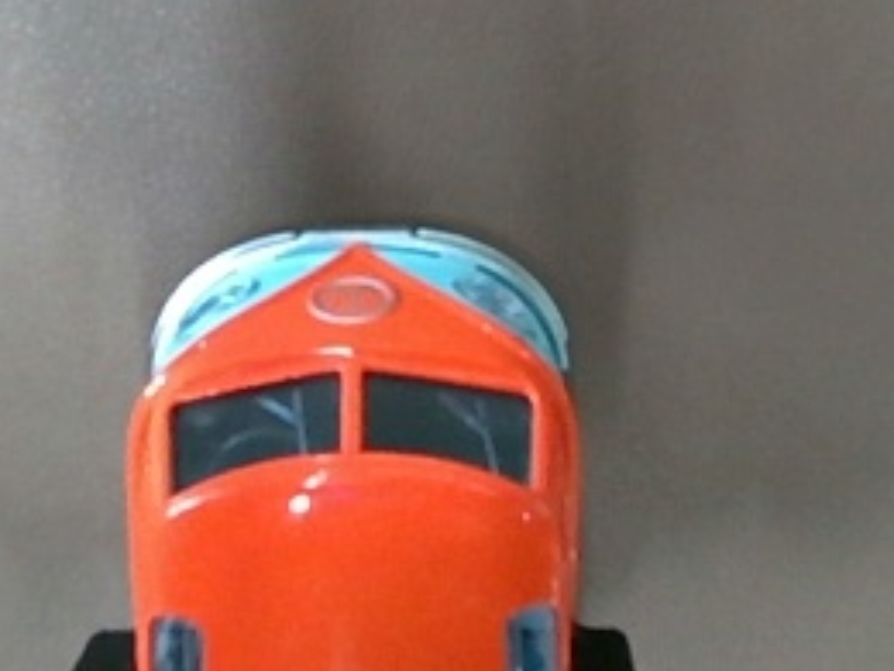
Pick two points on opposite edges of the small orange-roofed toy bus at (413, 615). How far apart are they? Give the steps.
True size ~ 4.3 cm
Edge pixels: (134, 621), (570, 613)
Size in the image = sqrt((570 - 134)**2 + (621 - 613)**2) = 436 px
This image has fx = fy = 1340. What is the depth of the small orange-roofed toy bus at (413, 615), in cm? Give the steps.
Distance = focal length * true size / size in the image = 1340 * 4.3 / 436 = 13.2 cm
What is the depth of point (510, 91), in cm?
17.0
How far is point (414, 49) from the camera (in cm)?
16.8
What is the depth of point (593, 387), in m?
0.18
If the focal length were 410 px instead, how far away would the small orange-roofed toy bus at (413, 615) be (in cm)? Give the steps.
Distance = focal length * true size / size in the image = 410 * 4.3 / 436 = 4.0 cm
